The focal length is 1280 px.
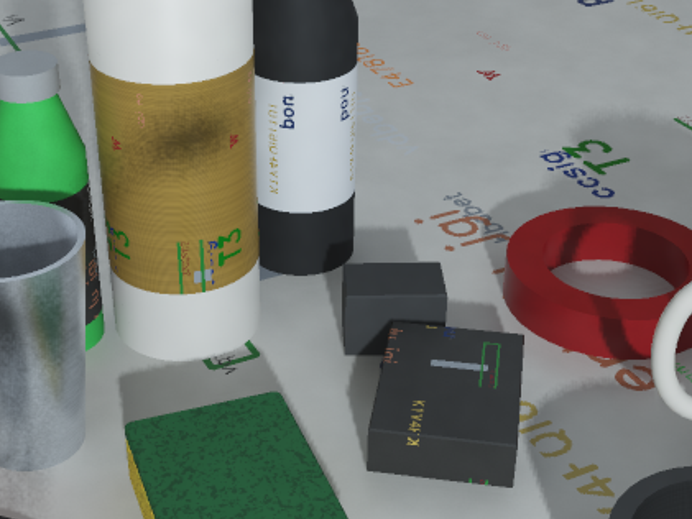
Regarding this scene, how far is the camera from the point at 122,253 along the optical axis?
61.5 centimetres

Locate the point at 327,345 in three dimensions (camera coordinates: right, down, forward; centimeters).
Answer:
(-0.9, 4.4, 65.0)

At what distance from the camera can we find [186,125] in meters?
0.569

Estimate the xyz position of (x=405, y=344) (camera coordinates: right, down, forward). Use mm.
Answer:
(28, 40, 610)

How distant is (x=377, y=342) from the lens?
0.638m

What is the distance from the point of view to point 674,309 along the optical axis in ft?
1.760

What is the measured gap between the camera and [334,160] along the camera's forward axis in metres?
0.675

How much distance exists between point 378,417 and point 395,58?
460 mm

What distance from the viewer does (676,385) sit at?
1.830 ft

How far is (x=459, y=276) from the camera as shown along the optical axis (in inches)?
27.85

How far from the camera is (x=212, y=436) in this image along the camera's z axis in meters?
0.540

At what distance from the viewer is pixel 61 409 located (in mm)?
553

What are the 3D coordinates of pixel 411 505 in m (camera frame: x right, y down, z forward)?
(0.028, 0.106, 0.551)
